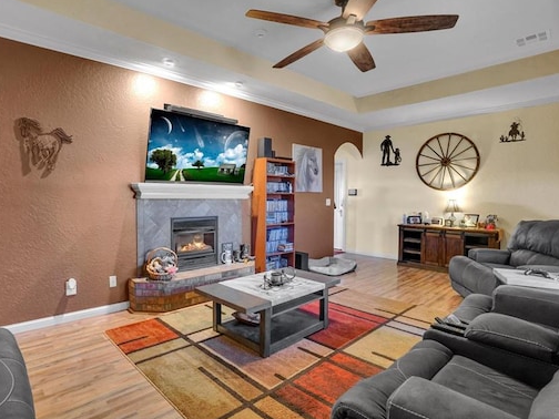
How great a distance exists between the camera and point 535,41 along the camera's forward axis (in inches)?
153

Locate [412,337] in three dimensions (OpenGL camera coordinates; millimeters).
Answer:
(1177, -1151, -3063)

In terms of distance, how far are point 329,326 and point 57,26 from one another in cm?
374

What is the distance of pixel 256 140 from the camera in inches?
192

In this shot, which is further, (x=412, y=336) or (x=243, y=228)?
(x=243, y=228)

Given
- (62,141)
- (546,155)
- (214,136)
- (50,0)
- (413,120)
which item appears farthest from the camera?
(413,120)

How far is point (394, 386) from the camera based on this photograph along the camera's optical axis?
4.61 feet

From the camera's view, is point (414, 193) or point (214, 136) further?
point (414, 193)

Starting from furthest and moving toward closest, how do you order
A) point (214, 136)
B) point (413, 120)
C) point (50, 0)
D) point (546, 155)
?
point (413, 120)
point (546, 155)
point (214, 136)
point (50, 0)

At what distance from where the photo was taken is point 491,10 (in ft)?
10.5

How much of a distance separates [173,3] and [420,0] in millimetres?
2263

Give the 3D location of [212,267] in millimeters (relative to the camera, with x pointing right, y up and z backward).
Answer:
(-890, -757, -4183)

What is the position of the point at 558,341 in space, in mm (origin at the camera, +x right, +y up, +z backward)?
(1280, -611, -1634)

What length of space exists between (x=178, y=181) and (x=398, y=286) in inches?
133

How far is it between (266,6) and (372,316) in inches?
130

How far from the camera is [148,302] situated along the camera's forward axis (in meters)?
3.44

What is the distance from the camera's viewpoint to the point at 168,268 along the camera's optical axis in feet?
11.7

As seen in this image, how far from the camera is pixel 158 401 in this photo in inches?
79.1

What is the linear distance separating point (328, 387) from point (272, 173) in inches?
128

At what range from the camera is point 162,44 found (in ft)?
10.4

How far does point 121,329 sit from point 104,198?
1367mm

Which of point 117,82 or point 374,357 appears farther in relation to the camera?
point 117,82

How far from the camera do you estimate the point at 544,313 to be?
2.06 meters
